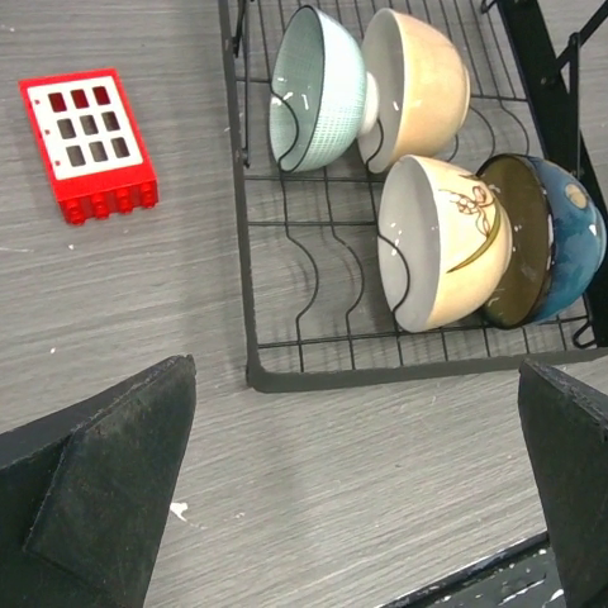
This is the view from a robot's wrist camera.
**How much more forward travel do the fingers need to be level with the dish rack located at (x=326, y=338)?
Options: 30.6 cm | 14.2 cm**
14.2 cm

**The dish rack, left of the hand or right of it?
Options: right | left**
left

